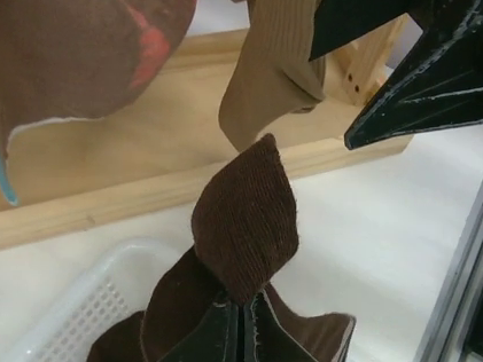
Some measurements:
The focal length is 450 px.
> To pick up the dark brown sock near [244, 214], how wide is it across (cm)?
3.5
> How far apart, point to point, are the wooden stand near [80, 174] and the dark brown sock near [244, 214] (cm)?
46.9
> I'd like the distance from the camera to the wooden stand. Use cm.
55.2
